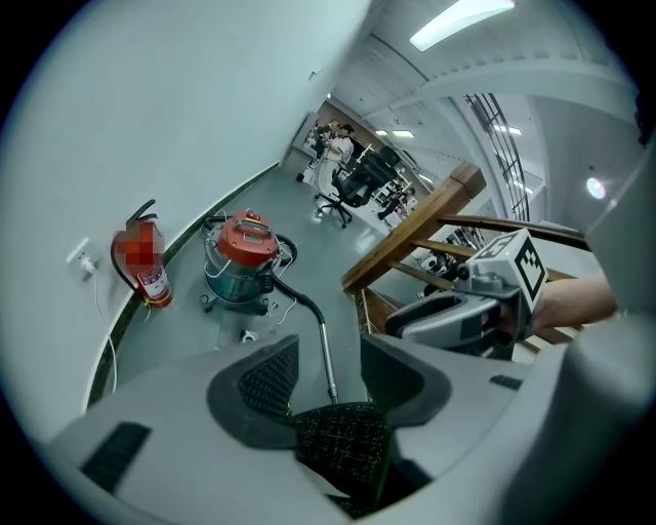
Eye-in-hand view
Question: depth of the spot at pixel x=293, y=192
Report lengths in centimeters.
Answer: Approximately 203.2cm.

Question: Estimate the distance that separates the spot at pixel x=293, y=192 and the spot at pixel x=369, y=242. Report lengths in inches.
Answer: I'd say 54.6in.

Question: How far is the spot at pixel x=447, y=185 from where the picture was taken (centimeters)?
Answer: Around 75.8cm.

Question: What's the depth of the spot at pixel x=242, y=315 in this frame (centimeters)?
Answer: Close to 71.4cm.

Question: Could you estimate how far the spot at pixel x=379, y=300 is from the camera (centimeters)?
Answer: Roughly 110.1cm.

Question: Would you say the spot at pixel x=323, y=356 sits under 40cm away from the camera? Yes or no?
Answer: No

